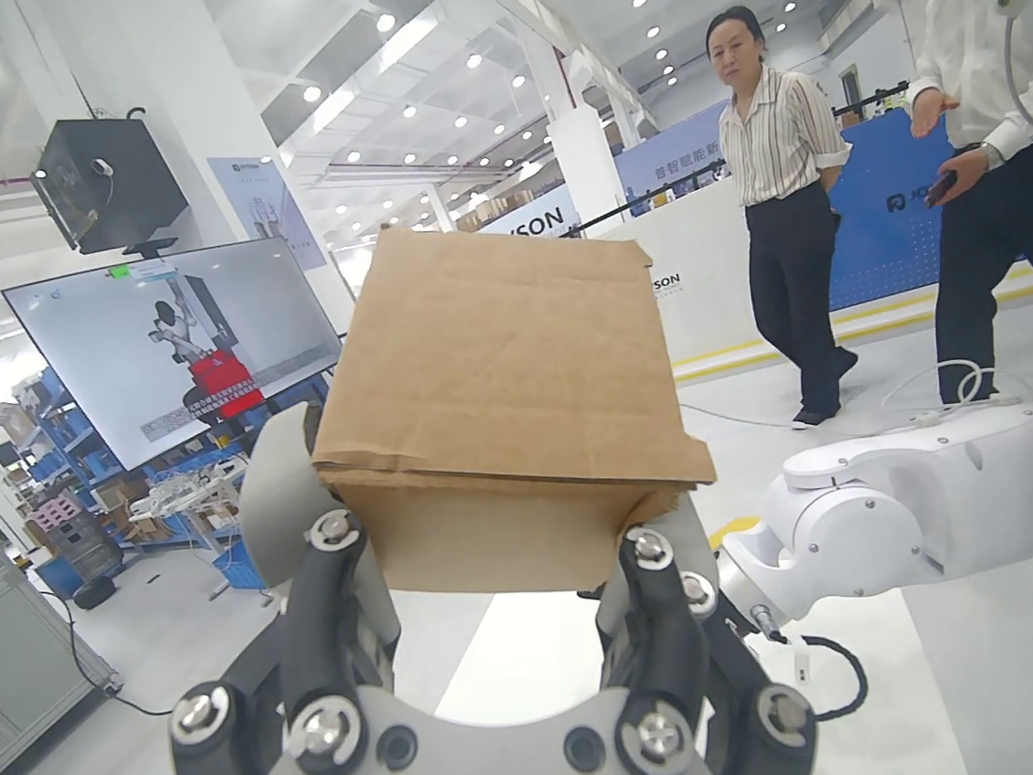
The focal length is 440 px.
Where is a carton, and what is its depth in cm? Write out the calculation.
Pixel: (502, 361)
Edges: (326, 409), (681, 419)
Span in pixels = sqrt((681 - 326)**2 + (419 - 409)**2) = 355 px
True span ~ 7.6 cm
Depth = focal length * true span / span in pixels = 440 * 7.6 / 355 = 9.4 cm
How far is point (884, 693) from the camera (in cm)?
42.8
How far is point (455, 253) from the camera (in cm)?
12.0
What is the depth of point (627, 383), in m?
0.100
